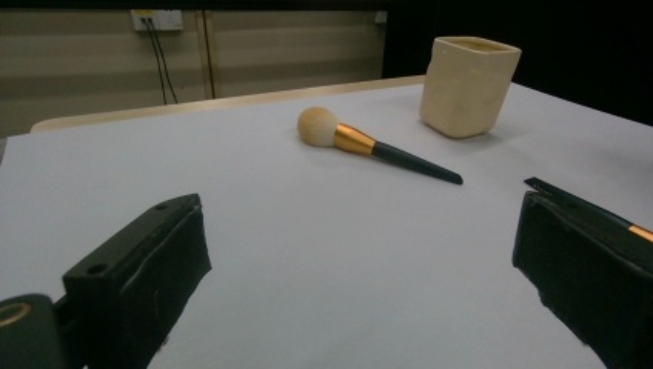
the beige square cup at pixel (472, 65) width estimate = 9.9 centimeters
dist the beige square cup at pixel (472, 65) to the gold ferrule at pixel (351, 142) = 16.1 centimeters
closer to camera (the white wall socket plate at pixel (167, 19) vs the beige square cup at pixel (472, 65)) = The beige square cup
